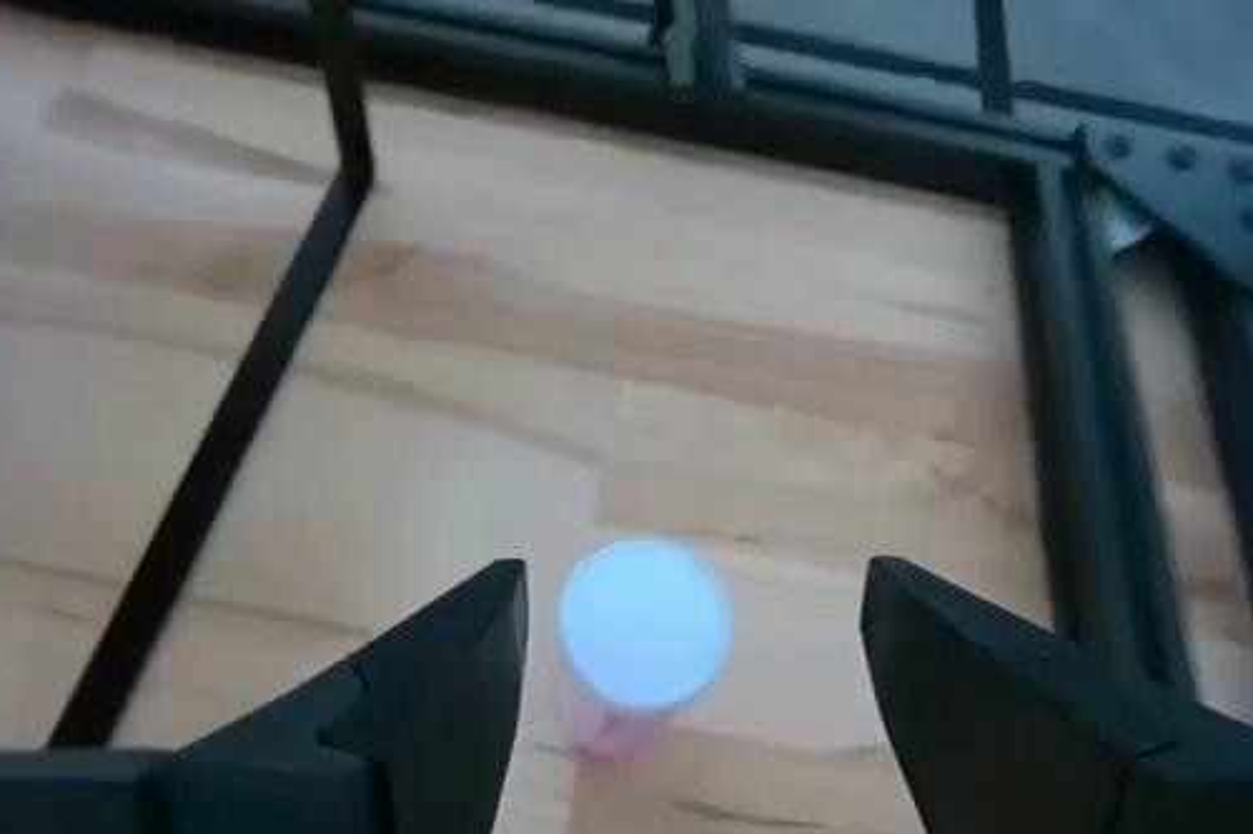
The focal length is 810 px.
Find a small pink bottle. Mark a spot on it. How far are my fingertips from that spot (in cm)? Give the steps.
Where the fingertips would meet: pixel (704, 592), depth ≈ 10.9 cm
Small pink bottle: pixel (640, 622), depth ≈ 12.7 cm
Forward = object depth - fingertip depth = 12.7 - 10.9 = 1.8 cm
Right of the fingertips ≈ -0.8 cm
Down from the fingertips ≈ 0.8 cm
Total distance = √(forward² + right² + down²) = √(1.8² + (-0.8)² + 0.8²) = 2.1 cm
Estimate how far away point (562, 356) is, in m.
0.217
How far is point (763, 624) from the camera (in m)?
0.186
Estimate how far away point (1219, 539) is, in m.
0.211
